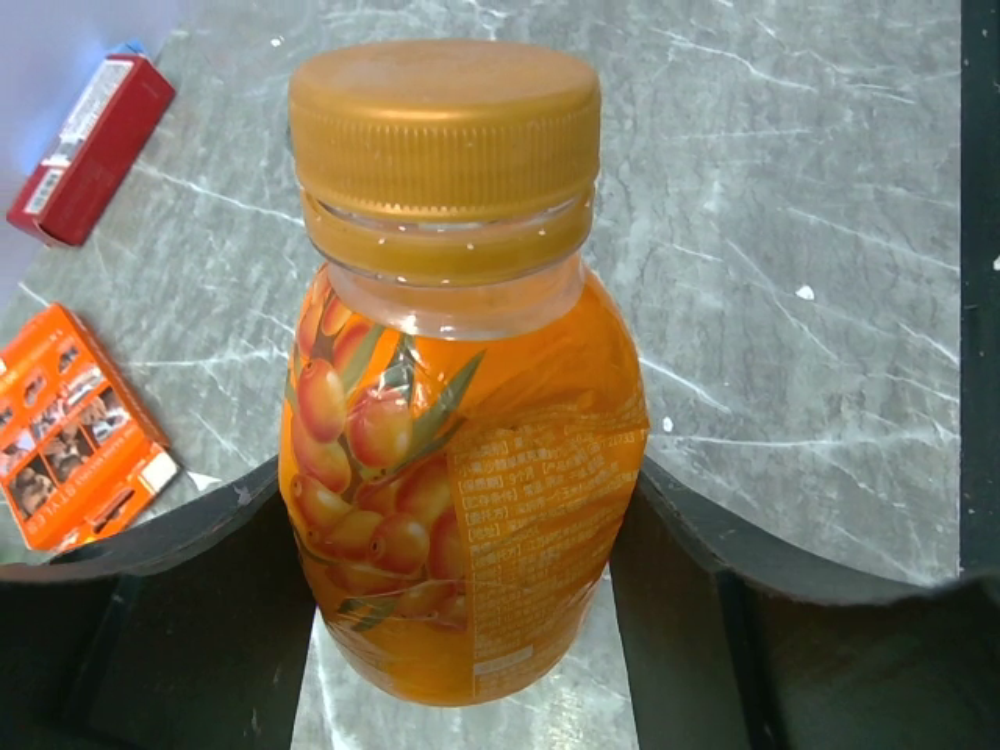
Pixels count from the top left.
**Question:** Which of the orange bottle at pixel [466, 425] and the red box at pixel [67, 191] is at the front, depth-wise? Answer in a sentence.
**Answer:** In this photo, of the orange bottle at pixel [466, 425] and the red box at pixel [67, 191], the one closer to the camera is the orange bottle.

